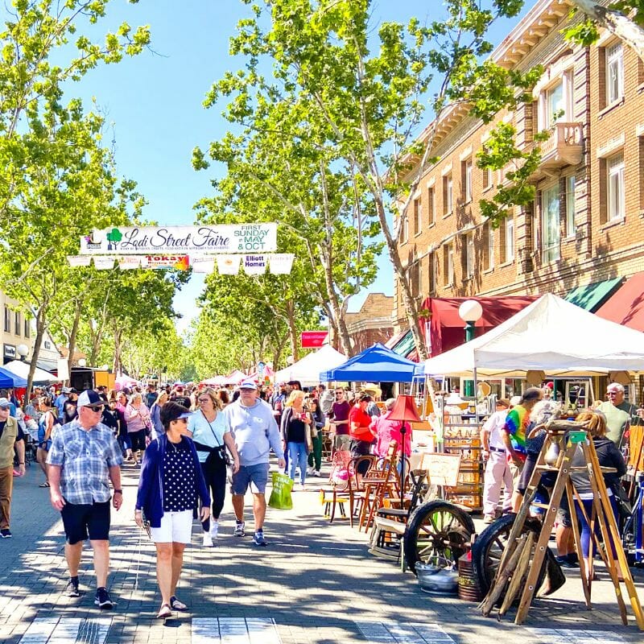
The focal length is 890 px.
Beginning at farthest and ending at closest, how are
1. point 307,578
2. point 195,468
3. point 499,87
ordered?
point 499,87, point 307,578, point 195,468

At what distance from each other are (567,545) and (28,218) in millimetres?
17186

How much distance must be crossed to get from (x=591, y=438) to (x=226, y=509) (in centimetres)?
718

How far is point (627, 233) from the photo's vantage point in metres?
19.4

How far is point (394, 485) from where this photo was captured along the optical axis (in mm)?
11711

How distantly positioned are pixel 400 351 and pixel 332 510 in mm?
20678

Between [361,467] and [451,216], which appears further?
[451,216]

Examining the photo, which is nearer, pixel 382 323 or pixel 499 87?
pixel 499 87

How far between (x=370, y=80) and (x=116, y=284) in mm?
25135

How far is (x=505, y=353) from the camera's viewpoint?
38.8ft

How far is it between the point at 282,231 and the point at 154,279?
14.5 meters

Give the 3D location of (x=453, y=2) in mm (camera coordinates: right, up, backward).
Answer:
(2964, 7205, -19953)

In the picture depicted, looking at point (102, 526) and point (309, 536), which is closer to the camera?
point (102, 526)

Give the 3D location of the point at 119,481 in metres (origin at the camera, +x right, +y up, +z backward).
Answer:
(-1.72, -1.36, -7.52)

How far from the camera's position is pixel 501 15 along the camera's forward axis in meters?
19.8

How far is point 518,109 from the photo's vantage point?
24984 mm

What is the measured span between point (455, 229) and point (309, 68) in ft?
39.8

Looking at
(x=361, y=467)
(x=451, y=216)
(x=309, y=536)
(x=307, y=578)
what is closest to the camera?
(x=307, y=578)

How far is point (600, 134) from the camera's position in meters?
20.6

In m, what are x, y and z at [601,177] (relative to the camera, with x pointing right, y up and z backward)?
(6.49, 3.35, -20.56)

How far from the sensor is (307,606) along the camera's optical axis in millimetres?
7426

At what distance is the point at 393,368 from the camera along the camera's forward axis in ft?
64.0

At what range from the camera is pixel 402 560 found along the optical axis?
29.0 feet
